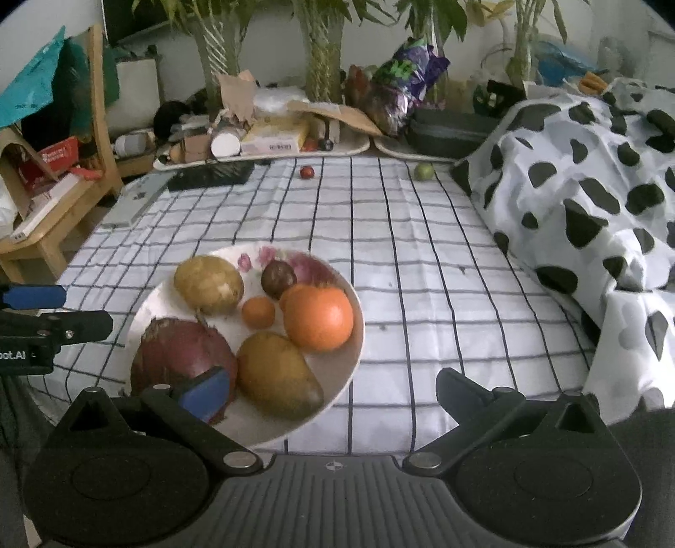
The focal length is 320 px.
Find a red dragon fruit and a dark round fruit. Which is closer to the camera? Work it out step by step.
Red dragon fruit: at (182, 358), depth ≈ 16.4 cm
Dark round fruit: at (279, 278), depth ≈ 27.6 cm
Depths: 16.4 < 27.6
Closer to the camera: red dragon fruit
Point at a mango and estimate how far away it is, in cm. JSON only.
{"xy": [279, 380], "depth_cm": 19.3}
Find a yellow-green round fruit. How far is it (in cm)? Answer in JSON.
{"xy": [209, 285], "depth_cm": 24.2}
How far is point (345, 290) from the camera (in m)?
0.261
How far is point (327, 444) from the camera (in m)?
0.203
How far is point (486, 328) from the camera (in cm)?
26.4
